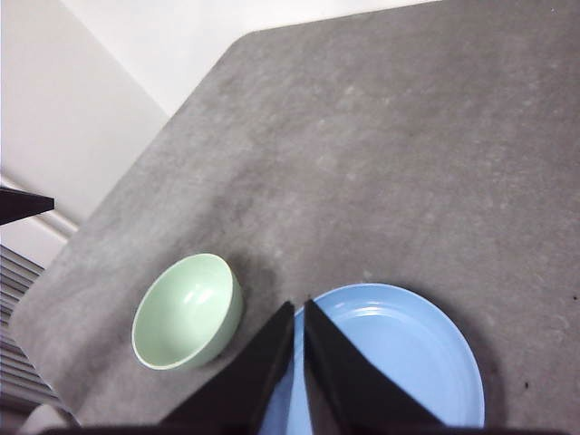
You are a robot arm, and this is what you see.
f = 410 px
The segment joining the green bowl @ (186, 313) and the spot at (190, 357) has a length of 10.7 cm.
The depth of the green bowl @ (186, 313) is 50.9 cm.
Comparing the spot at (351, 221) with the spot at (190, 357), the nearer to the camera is the spot at (190, 357).
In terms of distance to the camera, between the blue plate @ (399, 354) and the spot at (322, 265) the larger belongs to the spot at (322, 265).
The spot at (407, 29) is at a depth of 66.6 cm.
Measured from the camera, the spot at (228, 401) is 7.2 cm away.
